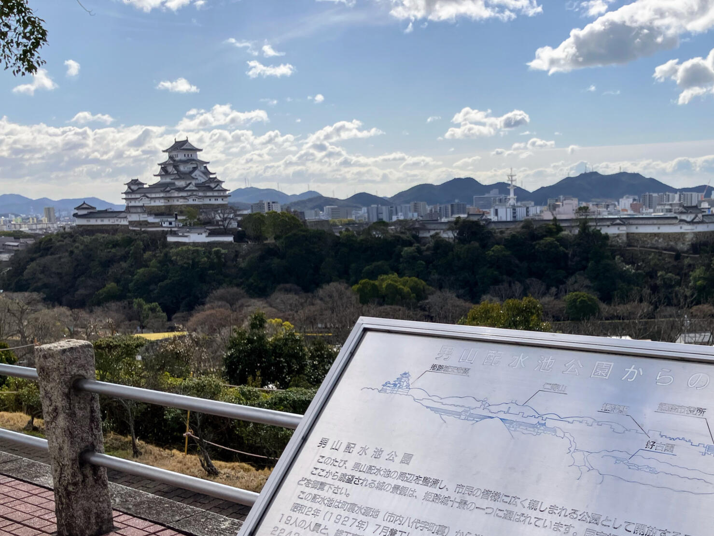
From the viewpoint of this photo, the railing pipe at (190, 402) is 12.2 feet away.
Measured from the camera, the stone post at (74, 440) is 13.6 feet away.
